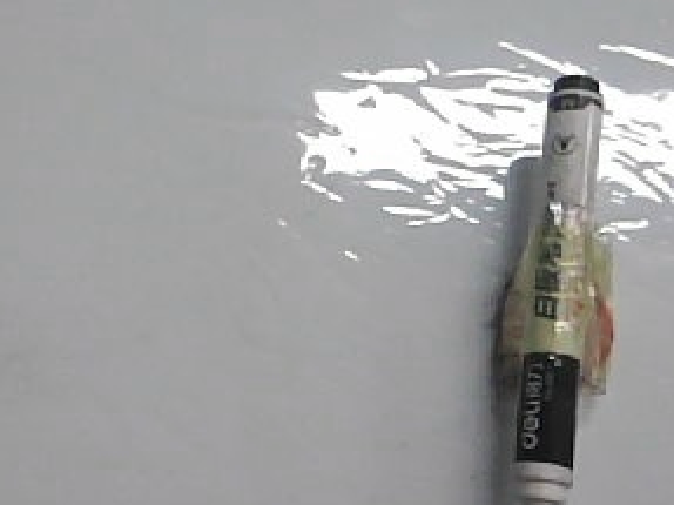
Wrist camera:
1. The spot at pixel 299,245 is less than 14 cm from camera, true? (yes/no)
no
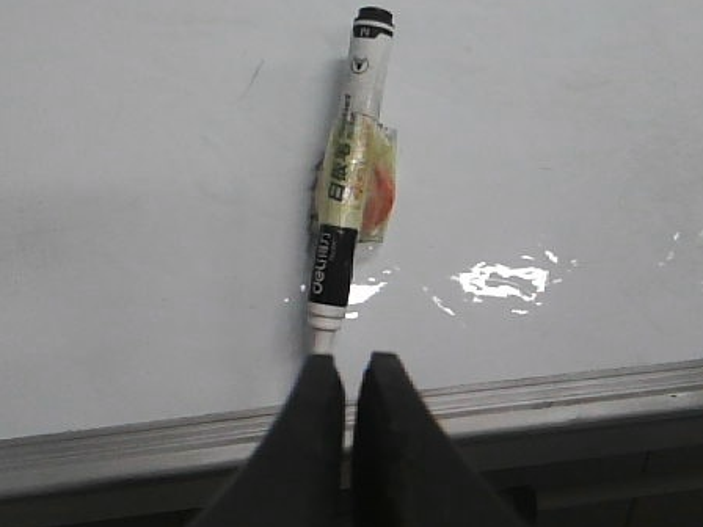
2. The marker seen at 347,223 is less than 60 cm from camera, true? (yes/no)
yes
